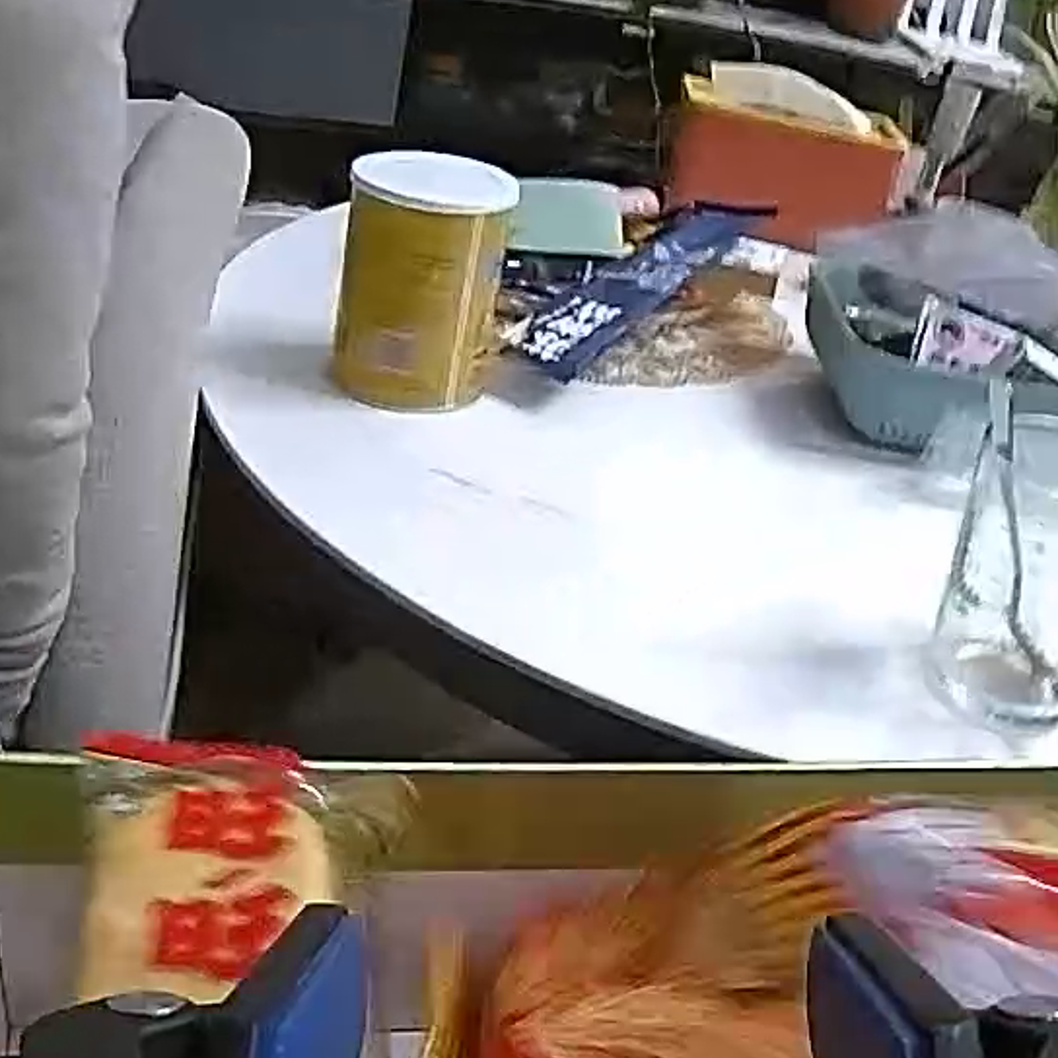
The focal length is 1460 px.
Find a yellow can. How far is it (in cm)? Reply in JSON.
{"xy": [421, 259], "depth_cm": 68.1}
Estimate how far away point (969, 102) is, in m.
1.088
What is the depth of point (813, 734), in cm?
55.2
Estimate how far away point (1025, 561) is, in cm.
55.9
